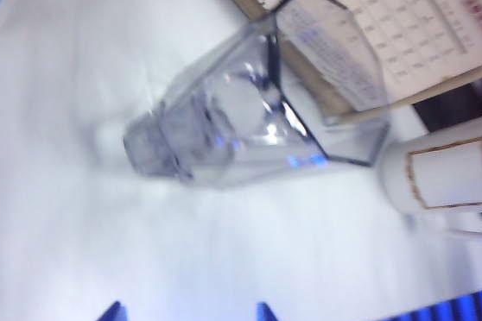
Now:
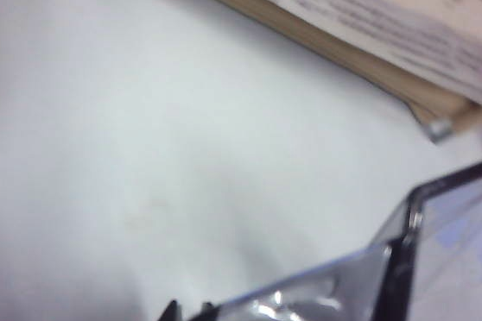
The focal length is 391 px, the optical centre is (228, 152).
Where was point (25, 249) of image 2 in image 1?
[96, 84]
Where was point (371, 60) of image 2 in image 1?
[305, 63]
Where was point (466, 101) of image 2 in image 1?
[350, 106]
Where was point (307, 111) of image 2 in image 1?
hidden
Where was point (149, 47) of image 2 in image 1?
[182, 5]
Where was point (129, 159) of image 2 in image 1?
[157, 62]
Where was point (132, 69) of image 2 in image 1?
[170, 13]
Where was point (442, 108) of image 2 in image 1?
[336, 109]
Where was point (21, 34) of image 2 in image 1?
out of view
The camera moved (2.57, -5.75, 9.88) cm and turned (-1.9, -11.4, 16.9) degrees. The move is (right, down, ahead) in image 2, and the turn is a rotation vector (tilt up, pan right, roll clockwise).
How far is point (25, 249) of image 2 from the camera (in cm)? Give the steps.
Same point in image 1: (96, 84)
Lens distortion: small
Corrected for the turn = (96, 84) rotated by (1.9, 11.4, -16.9) degrees = (162, 103)
Parallax in y = 103 - 249 = -146 px
Pixels from centre = 103 - 152 = -49 px
Depth = (focal length * move down - pixels from centre * move ahead) / parallax = (391 * (-5.75) - (-49) * 9.88) / (-146) = (-2248.25 - (-484.12)) / (-146) = -1764.13 / (-146) = 12.1 cm
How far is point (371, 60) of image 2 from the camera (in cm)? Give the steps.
Same point in image 1: (305, 63)
Lens distortion: small
Corrected for the turn = (305, 63) rotated by (1.9, 11.4, -16.9) degrees = (356, 12)
Parallax in y = 12 - 60 = -48 px
Pixels from centre = 12 - 152 = -140 px
Depth = (focal length * move down - pixels from centre * move ahead) / parallax = (391 * (-5.75) - (-140) * 9.88) / (-48) = (-2248.25 - (-1383.2)) / (-48) = -865.05 / (-48) = 18.0 cm
